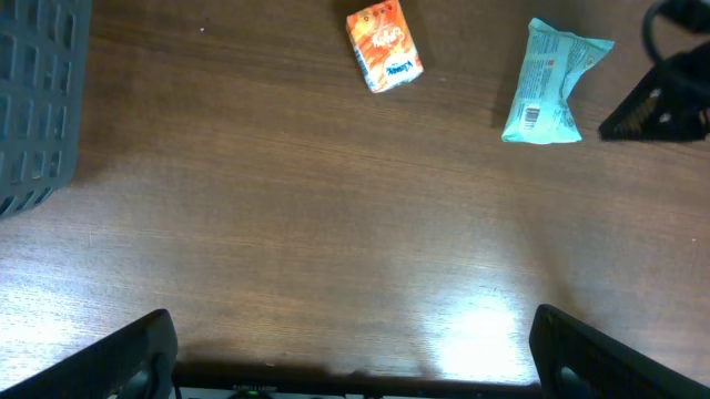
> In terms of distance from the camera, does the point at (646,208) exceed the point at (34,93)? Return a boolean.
true
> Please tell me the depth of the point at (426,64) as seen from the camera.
0.38 m
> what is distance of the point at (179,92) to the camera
0.35 m
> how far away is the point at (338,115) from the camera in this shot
0.37 m
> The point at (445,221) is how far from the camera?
0.41 m
